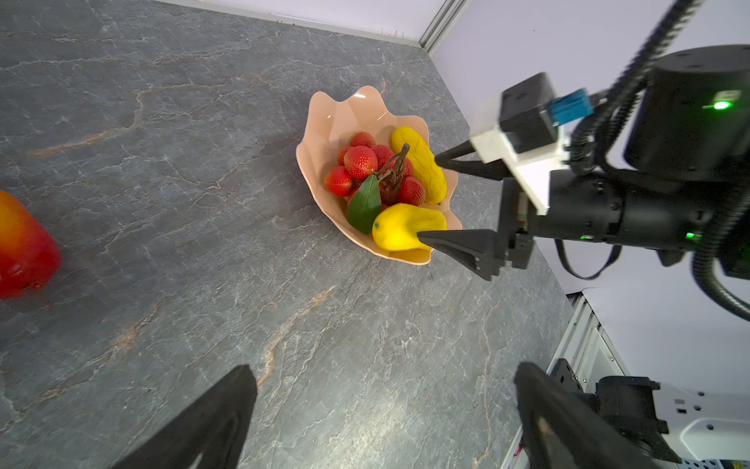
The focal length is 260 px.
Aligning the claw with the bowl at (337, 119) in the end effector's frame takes 5.3cm to the left and 5.2cm up.
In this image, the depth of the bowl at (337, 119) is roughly 36.6cm.
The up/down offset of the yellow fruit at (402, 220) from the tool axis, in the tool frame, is 3.5cm down.
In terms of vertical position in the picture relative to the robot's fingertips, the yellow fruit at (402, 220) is further up.
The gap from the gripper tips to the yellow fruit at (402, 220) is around 21.2cm.
